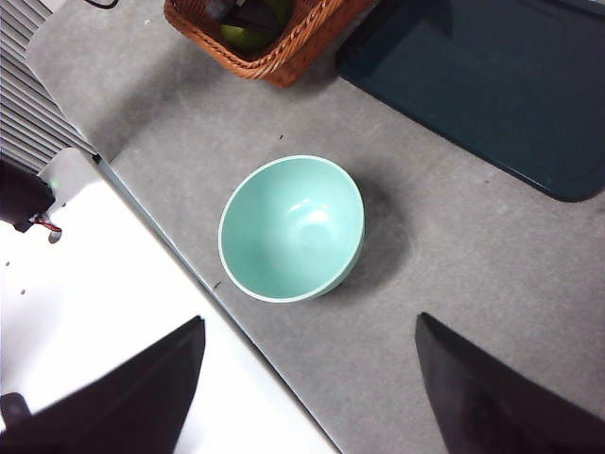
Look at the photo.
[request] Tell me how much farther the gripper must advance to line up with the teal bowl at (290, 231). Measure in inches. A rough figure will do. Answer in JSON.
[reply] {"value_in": 10}
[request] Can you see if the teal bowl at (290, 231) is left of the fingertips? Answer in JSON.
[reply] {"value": true}
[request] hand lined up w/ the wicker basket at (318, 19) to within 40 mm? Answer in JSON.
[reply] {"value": false}
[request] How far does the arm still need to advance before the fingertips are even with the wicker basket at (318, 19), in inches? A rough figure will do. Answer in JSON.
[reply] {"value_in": 12}
